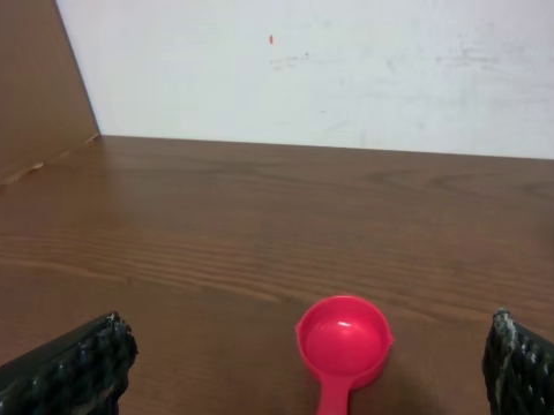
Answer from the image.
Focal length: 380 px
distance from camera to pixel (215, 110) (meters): 0.643
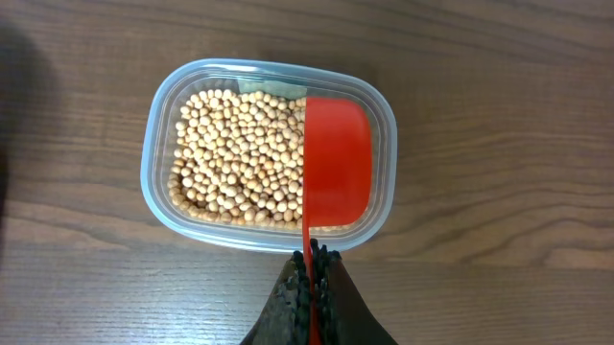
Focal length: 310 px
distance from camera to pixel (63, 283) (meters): 0.245
